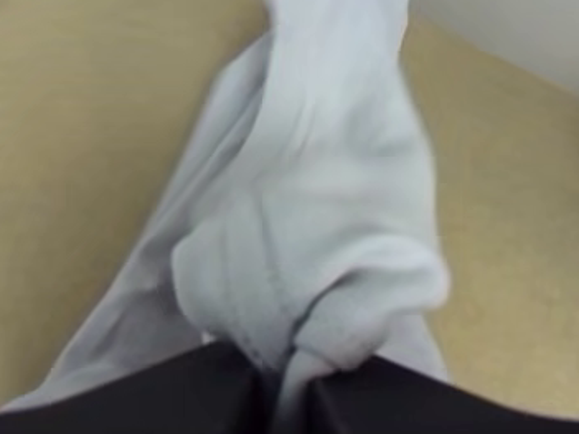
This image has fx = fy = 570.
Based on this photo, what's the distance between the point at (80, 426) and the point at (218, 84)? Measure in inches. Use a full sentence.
The Euclidean distance from the point at (80, 426) to the point at (218, 84) measures 13.8 in.

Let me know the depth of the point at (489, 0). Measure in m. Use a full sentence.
From the viewpoint of this photo, the point at (489, 0) is 1.644 m away.

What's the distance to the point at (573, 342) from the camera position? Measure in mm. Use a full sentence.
The camera sees the point at (573, 342) at a depth of 319 mm.

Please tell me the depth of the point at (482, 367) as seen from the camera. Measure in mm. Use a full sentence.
The point at (482, 367) lies at roughly 292 mm from the camera.

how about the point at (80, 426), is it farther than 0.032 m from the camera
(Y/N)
Y

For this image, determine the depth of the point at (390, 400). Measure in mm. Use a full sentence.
In this image, the depth of the point at (390, 400) is roughly 63 mm.

